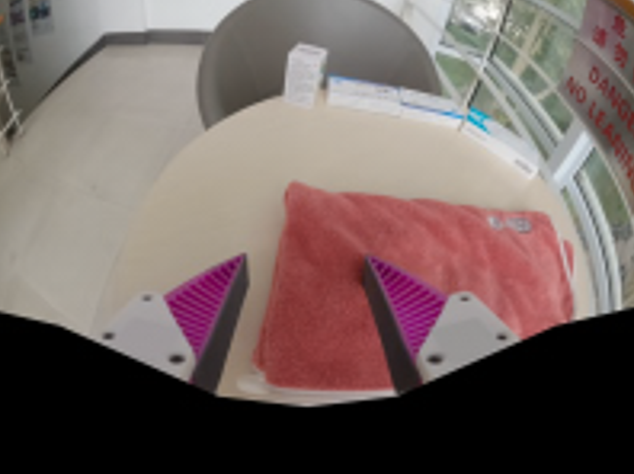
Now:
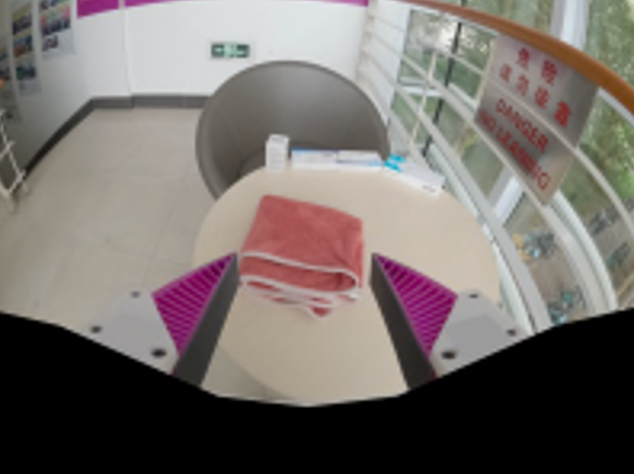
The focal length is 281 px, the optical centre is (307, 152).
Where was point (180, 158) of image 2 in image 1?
[190, 97]
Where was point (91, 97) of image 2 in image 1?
[104, 33]
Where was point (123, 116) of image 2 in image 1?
[135, 52]
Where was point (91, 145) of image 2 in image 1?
[96, 82]
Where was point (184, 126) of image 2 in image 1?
[199, 63]
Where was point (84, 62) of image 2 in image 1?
out of view
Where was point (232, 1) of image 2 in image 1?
out of view
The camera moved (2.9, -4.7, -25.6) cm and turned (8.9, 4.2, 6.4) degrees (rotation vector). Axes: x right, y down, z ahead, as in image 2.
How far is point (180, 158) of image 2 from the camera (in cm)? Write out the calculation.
Same point in image 1: (190, 97)
Lens distortion: too large to triangulate
Depth: about 187.2 cm
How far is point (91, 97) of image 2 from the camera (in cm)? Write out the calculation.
Same point in image 1: (104, 33)
Lens distortion: too large to triangulate
Depth: about 233.5 cm
